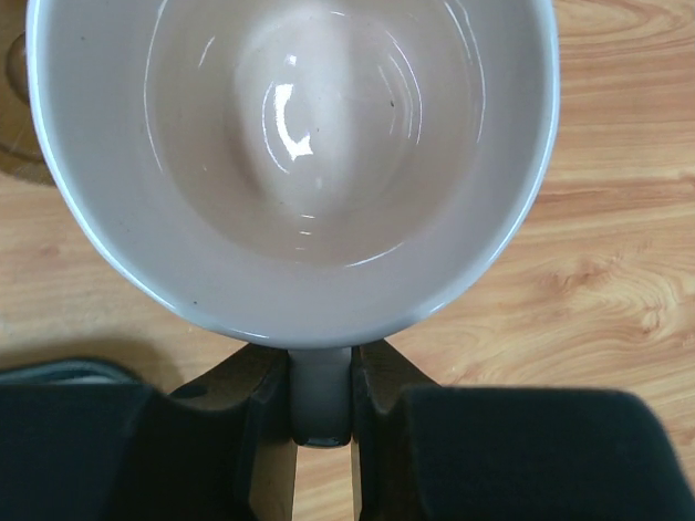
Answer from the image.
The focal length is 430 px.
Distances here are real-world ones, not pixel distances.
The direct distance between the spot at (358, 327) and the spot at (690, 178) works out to 32.2 centimeters.
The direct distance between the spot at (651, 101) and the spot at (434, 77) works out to 25.8 centimeters.
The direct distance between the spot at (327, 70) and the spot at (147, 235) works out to 7.1 centimeters.
